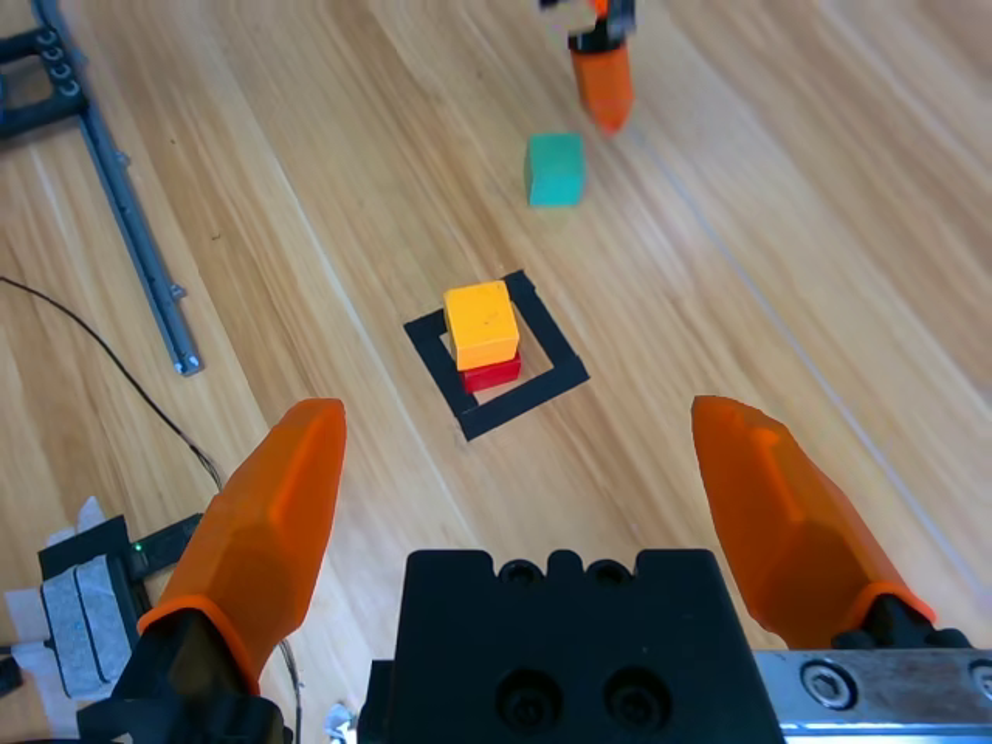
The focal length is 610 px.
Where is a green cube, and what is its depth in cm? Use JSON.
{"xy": [555, 169], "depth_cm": 45.9}
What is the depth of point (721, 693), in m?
0.065
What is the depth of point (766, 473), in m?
0.111
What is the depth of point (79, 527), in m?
0.401
